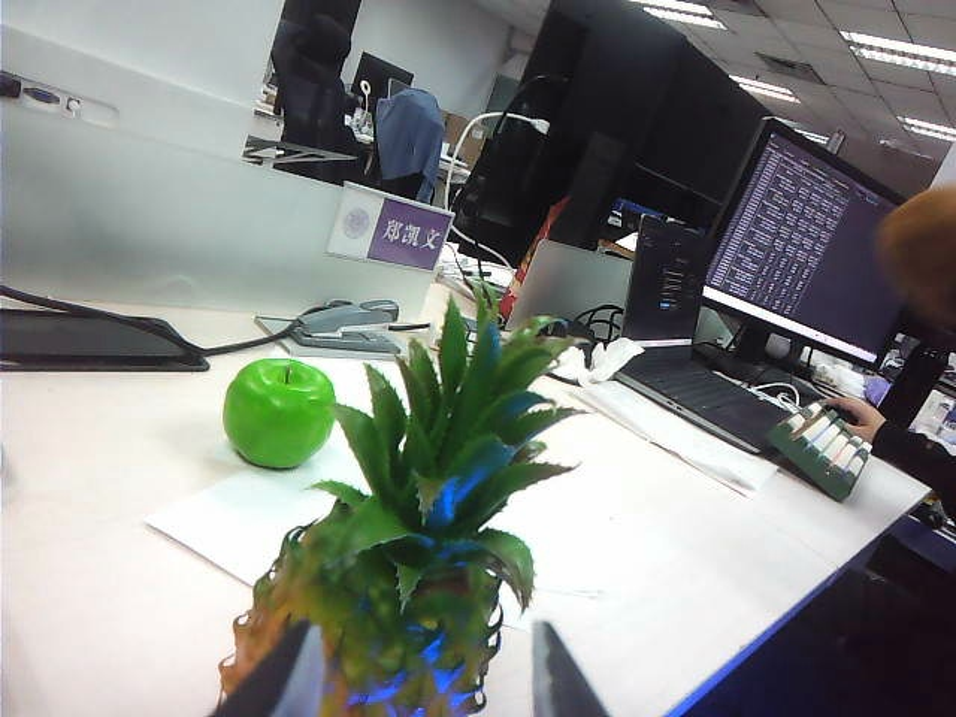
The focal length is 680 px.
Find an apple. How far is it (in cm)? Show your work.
Position in the image: (280, 399)
Opposite edges: (275, 468), (282, 359)
Apparent span = √((282 − 275)² + (468 − 359)²) = 109 px
True span ≈ 8.0 cm
Distance from the camera = focal length × true span / apparent span = 680 × 8.0 / 109 = 49.9 cm
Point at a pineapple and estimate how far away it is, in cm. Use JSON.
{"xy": [399, 571], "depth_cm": 23.0}
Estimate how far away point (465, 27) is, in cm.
578.4
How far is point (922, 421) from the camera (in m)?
1.666
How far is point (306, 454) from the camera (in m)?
0.502
